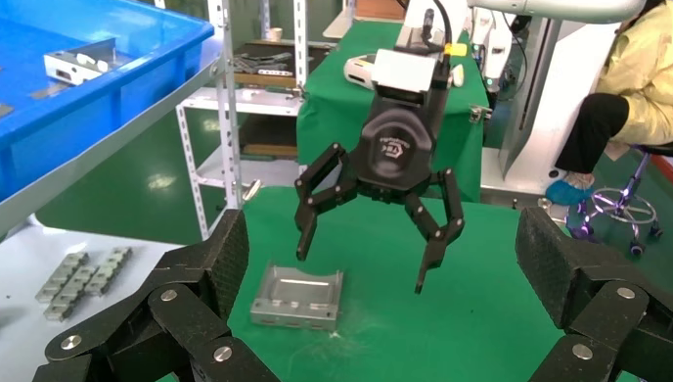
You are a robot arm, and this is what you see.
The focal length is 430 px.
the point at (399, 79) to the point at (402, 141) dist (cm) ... 5.3
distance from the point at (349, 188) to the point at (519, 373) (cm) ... 29.9
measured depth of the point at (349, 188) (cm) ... 37.8
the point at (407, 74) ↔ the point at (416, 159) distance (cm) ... 7.3
